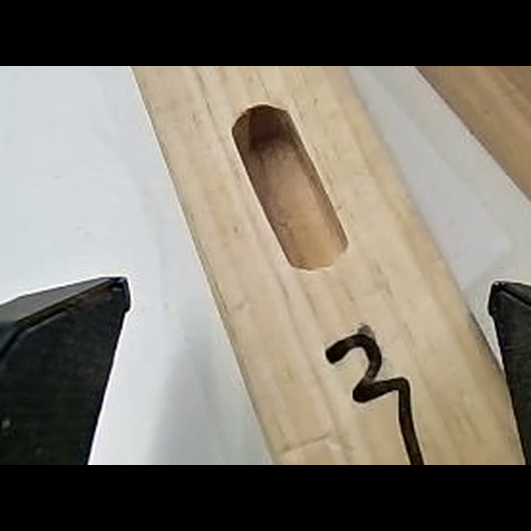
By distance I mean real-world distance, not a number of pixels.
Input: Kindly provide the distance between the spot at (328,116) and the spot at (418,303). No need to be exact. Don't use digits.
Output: Four centimetres.
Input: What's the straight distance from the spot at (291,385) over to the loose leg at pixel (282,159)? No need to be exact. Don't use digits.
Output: Four centimetres.
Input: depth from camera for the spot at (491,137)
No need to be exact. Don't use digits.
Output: Thirteen centimetres.
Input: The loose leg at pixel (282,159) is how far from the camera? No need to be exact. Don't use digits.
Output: Eleven centimetres.
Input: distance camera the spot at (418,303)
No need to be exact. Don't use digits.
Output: Ten centimetres.
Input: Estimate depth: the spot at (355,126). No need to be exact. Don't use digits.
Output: Eleven centimetres.
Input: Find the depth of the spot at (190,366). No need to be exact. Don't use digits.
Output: Twelve centimetres.
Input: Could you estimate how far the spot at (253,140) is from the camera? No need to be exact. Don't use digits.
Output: Twelve centimetres.
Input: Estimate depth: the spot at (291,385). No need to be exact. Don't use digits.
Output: Ten centimetres.
